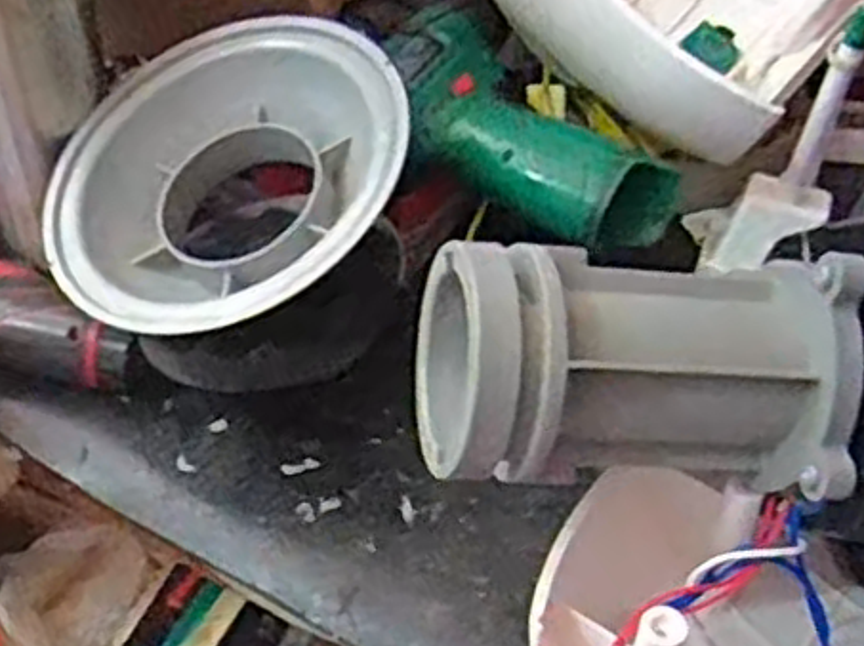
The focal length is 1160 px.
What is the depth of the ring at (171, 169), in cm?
48.1
